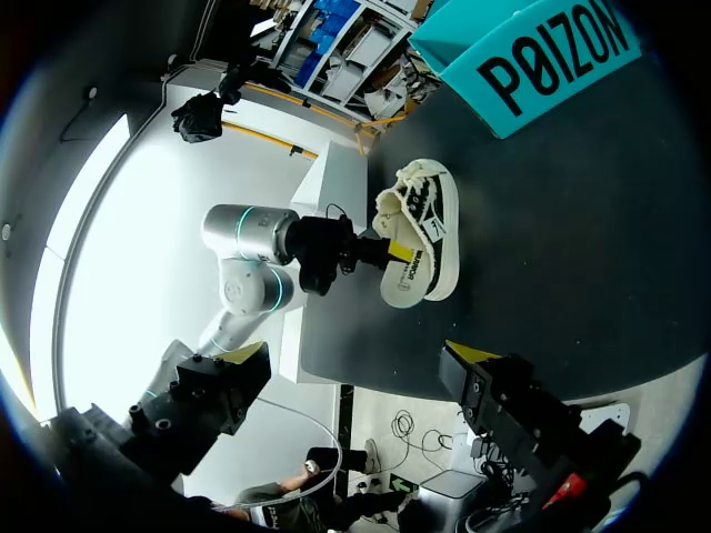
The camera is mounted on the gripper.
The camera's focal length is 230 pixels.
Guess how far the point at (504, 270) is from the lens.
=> 0.254 meters from the camera.
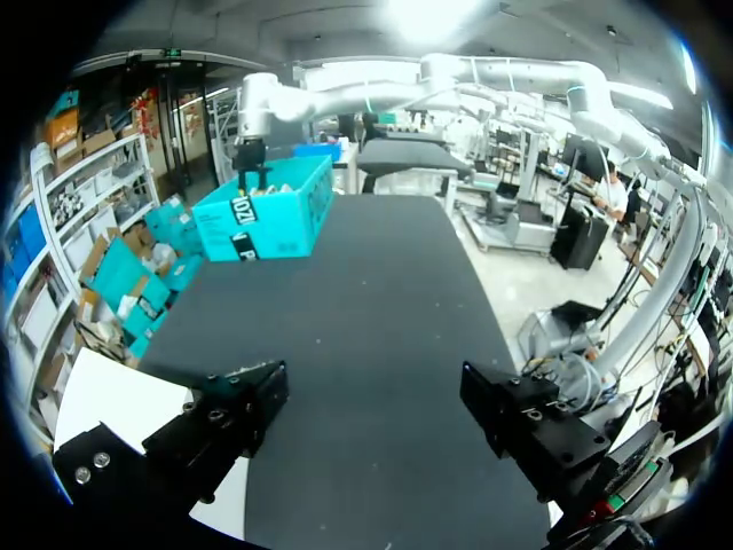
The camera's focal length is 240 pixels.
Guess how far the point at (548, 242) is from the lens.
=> 1.743 meters from the camera.
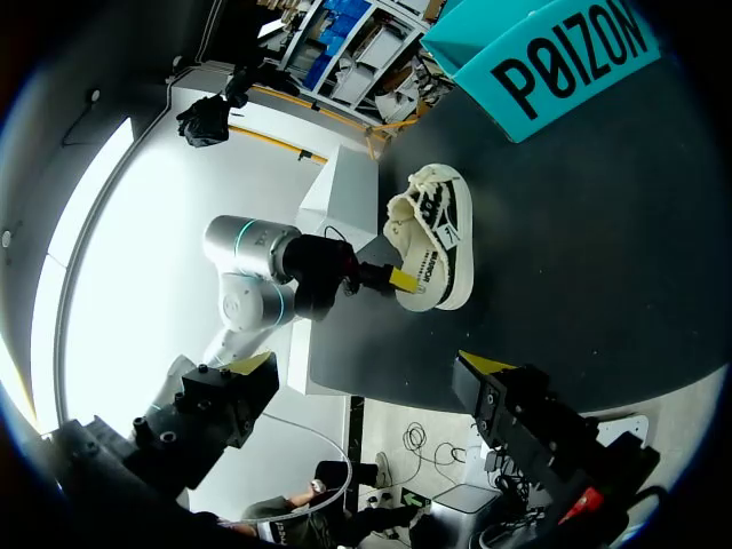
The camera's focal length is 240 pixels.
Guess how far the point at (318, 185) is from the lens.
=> 0.795 meters from the camera.
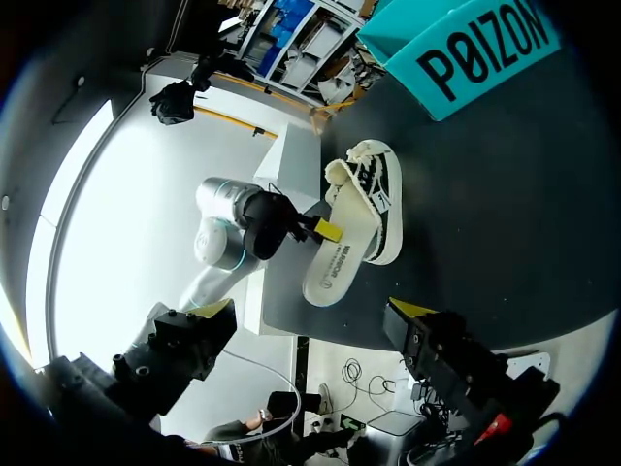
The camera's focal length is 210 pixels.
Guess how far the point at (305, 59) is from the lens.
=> 1.573 meters from the camera.
